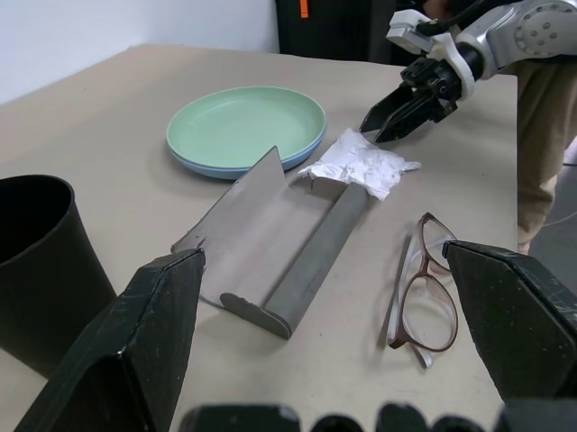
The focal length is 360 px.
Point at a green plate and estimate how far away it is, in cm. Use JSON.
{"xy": [229, 128], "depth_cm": 44.8}
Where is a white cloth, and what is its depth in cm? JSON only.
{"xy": [352, 161], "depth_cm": 34.9}
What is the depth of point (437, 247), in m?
0.295
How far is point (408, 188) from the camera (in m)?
0.363
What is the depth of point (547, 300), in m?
0.065
